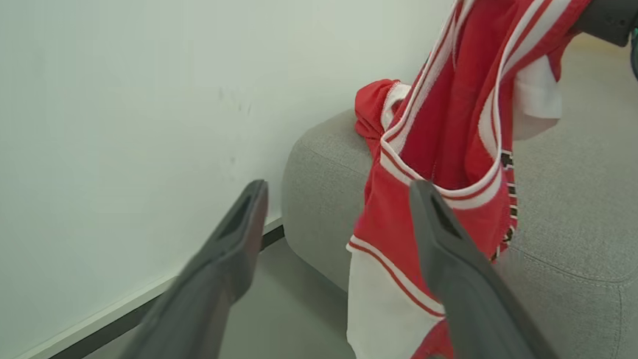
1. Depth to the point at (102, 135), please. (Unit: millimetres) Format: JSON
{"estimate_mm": 523}
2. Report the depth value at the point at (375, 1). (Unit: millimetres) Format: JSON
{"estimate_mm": 804}
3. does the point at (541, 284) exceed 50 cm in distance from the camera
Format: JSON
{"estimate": false}
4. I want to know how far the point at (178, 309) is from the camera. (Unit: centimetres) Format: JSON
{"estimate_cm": 7.1}
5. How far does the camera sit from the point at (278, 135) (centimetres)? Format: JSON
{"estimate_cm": 75.6}
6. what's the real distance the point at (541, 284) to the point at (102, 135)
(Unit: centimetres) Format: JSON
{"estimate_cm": 60.5}
